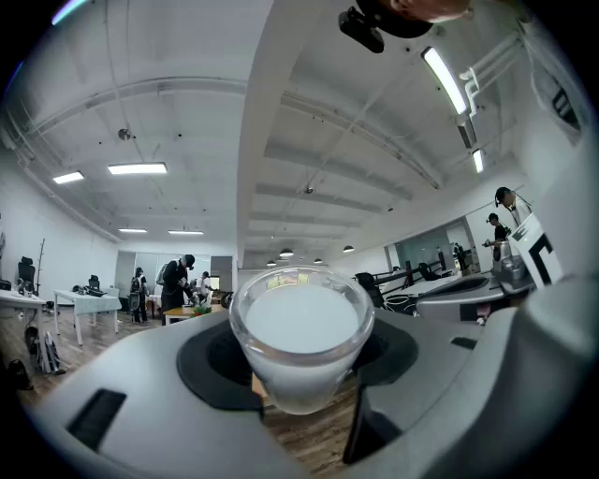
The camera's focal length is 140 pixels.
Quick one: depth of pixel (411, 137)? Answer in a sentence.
It's about 2.19 metres away.
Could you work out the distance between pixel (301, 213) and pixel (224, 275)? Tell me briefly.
About 4.34 metres.
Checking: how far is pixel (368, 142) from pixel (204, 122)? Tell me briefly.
Roughly 3.26 metres.
